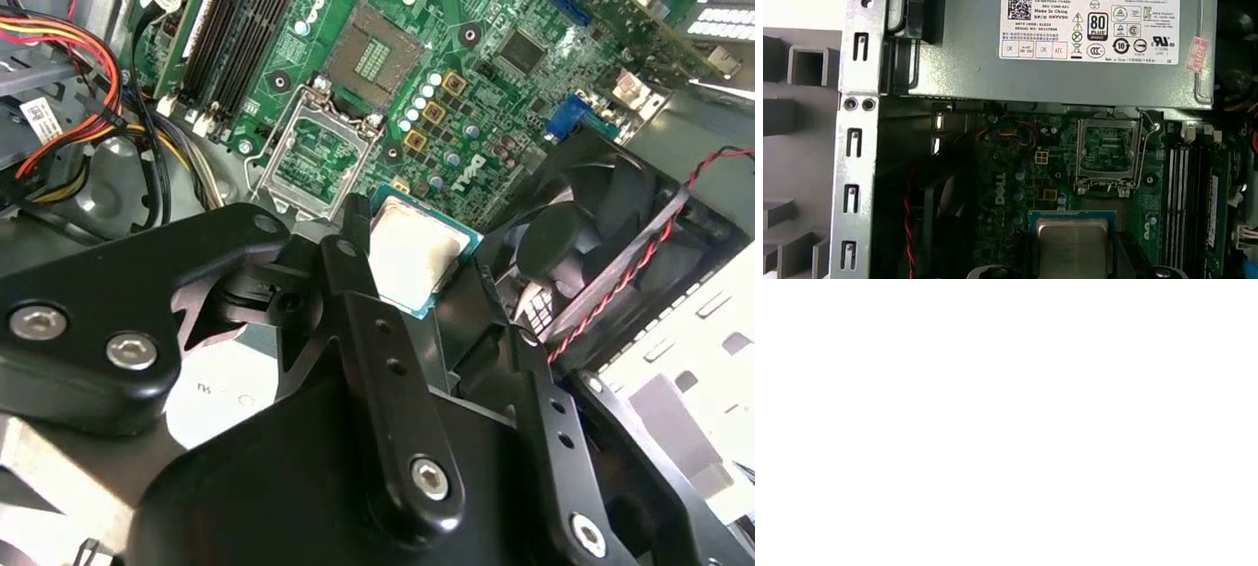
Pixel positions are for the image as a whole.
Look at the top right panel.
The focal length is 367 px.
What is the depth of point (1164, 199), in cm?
29.9
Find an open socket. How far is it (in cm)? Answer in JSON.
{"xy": [1108, 156], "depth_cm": 29.9}
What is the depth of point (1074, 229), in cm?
15.3
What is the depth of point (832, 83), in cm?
27.9
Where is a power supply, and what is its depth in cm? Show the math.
Location: (1070, 13)
Edge pixels: (945, 5), (1215, 18)
Size in pixels = √((1215 − 945)² + (18 − 5)²) = 270 px
Physical size ≈ 11.8 cm
Distance = focal length × physical size ÷ size in pixels = 367 × 11.8 ÷ 270 = 16.0 cm
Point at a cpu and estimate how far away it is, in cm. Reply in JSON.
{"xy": [1070, 250], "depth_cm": 15.3}
